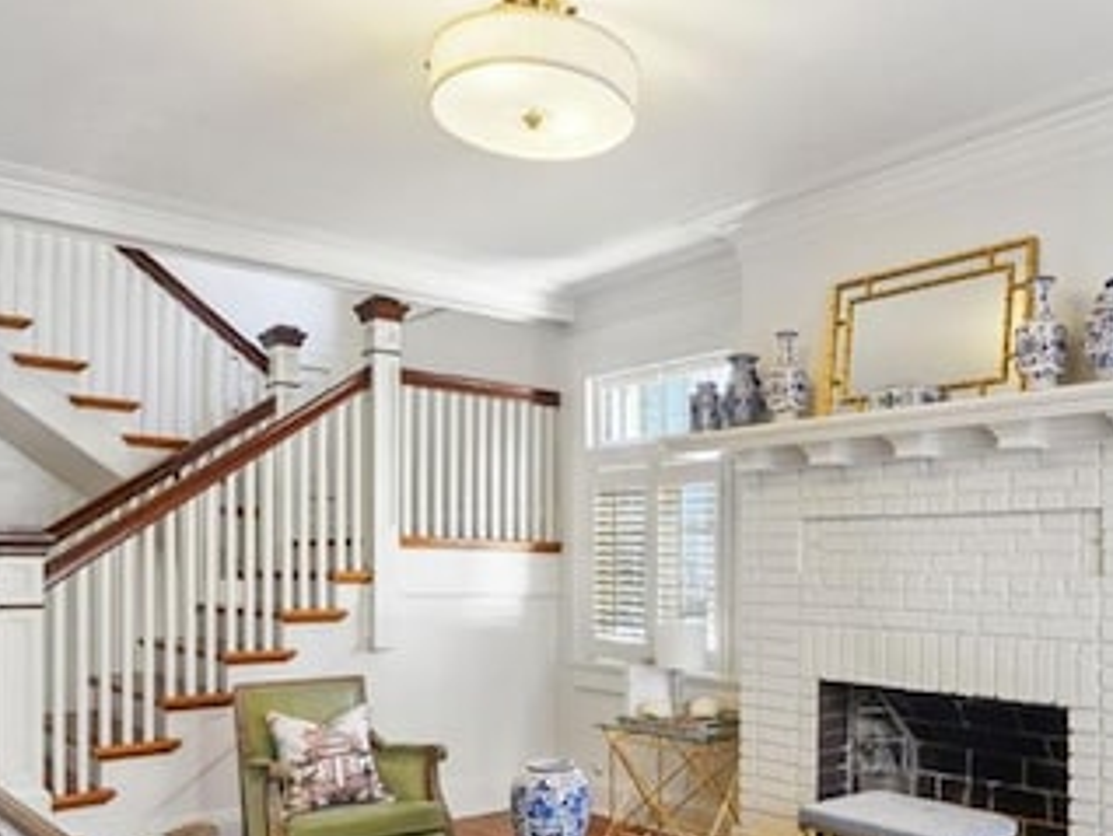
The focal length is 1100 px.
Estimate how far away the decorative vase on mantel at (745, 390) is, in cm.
476.2
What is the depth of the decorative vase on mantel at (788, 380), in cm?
458.6
